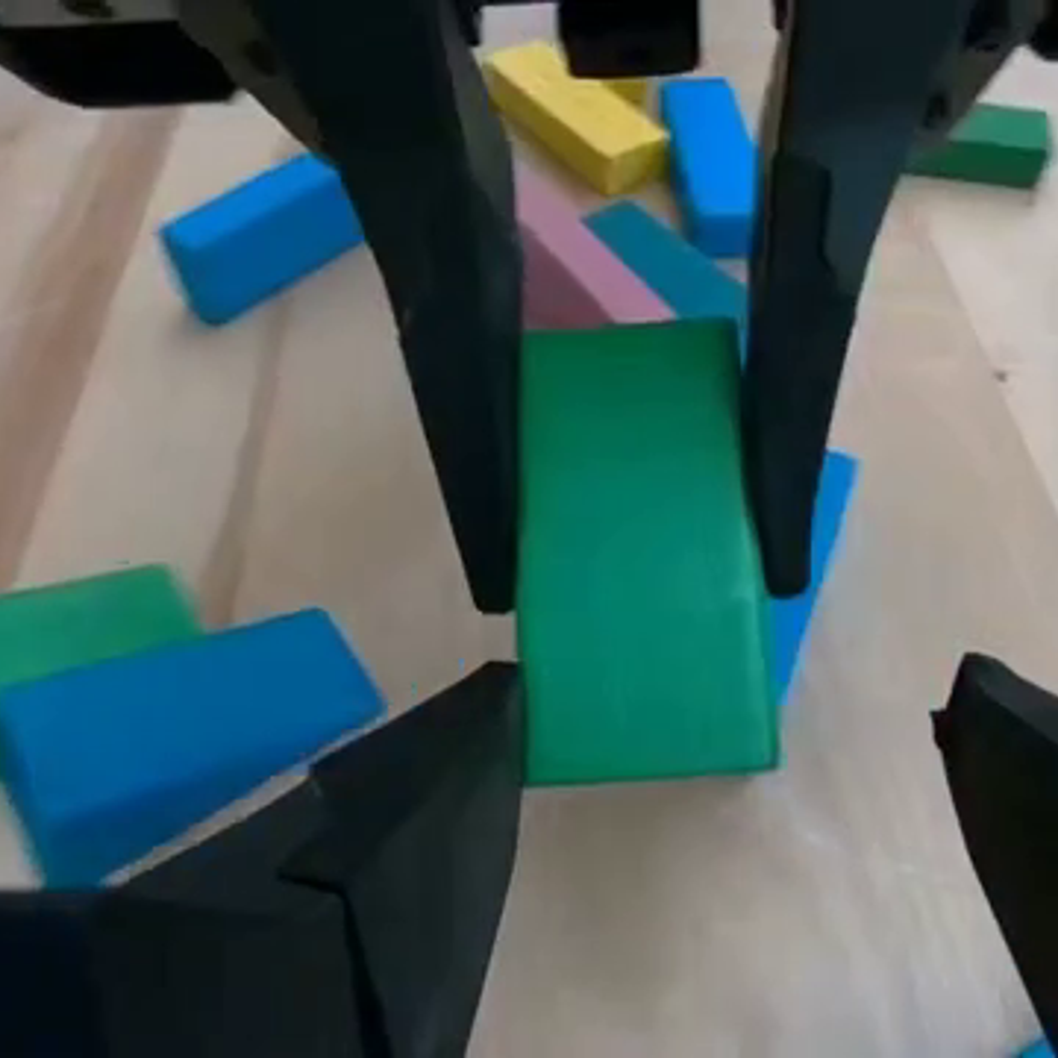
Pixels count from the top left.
Please tell me how long the green block at (x=642, y=642) is. Give it in meters.
Answer: 0.058
In the real world, how wide is the green block at (x=642, y=642) (meters)?
Answer: 0.028
Looking at this photo, what's the depth of the green block at (x=642, y=642) (meters)?
Answer: 0.110
